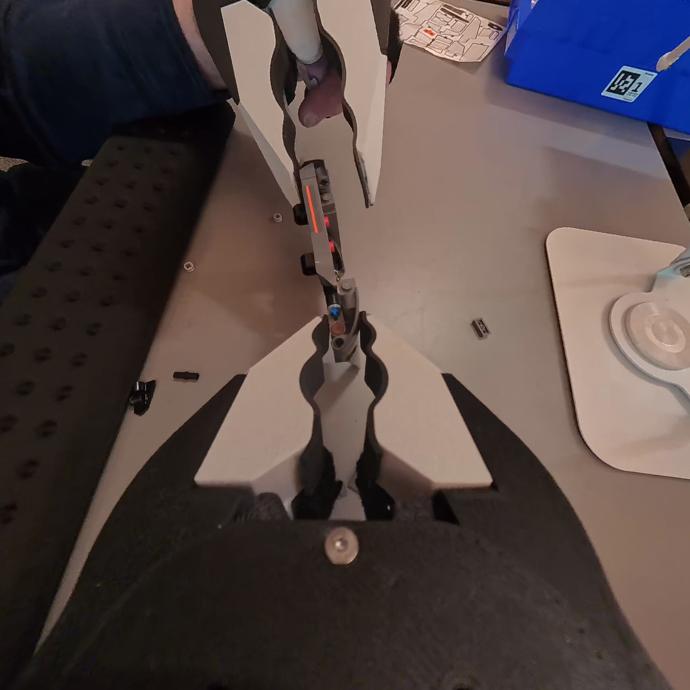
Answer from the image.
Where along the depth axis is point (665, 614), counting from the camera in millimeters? 181
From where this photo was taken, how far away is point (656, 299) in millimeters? 263
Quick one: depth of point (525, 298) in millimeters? 262
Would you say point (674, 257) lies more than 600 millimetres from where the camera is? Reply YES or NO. NO
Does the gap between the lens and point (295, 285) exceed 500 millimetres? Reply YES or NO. NO
